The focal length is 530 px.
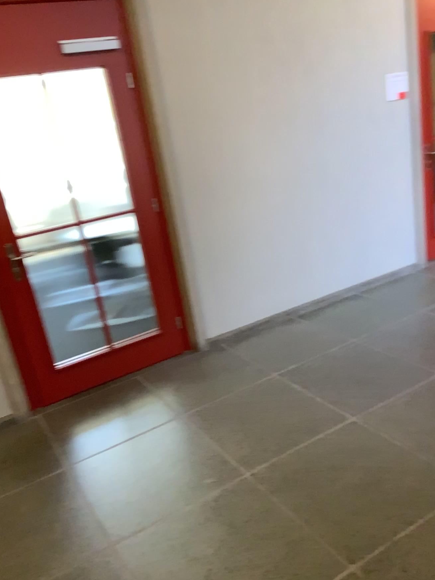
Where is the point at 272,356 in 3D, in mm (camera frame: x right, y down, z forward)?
(378, 459, 3598)

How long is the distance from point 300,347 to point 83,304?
4.92ft

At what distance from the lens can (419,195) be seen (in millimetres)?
4605

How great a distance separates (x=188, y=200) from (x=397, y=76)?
2057 mm

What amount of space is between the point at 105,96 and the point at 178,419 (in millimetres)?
1991

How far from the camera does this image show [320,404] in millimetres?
2940

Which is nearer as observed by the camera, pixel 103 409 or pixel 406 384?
pixel 406 384

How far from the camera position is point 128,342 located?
3.69 meters

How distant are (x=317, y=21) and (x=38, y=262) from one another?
2580mm

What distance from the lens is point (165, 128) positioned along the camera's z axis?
347cm

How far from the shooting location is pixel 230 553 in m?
2.03

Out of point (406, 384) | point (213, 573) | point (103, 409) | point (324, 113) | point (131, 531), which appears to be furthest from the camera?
point (324, 113)

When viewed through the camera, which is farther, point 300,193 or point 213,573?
point 300,193

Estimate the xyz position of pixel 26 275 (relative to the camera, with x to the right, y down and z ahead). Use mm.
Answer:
(-1158, -90, 3192)

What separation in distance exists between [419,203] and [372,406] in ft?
8.05

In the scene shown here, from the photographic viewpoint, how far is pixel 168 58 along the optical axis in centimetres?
337

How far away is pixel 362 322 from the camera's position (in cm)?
389

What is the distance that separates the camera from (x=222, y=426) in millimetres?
2883

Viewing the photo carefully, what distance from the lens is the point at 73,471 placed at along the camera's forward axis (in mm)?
2683

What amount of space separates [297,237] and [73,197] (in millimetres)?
1786

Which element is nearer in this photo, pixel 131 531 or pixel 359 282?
pixel 131 531

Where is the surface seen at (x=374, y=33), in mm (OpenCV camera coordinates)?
(1198, -1952, 4025)

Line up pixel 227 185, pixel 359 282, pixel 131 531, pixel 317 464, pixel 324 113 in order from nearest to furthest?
pixel 131 531 < pixel 317 464 < pixel 227 185 < pixel 324 113 < pixel 359 282
